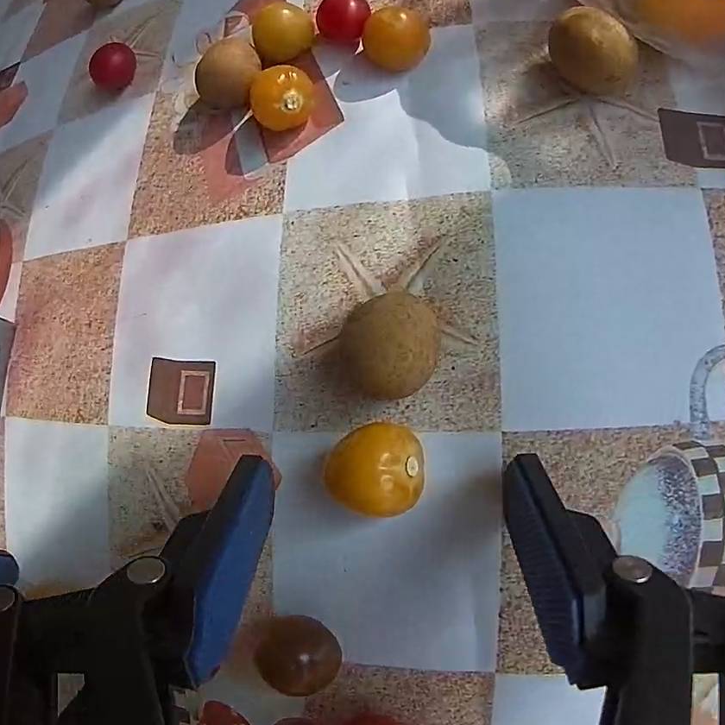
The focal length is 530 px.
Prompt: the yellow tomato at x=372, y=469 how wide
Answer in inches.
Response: Around 0.9in.

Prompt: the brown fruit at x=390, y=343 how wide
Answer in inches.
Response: Around 1.0in.

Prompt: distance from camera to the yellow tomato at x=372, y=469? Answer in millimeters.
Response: Around 118mm.

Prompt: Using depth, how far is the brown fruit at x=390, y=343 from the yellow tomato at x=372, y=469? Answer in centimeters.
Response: Around 2.9cm.

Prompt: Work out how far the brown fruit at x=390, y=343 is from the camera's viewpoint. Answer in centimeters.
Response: Around 12.1cm.

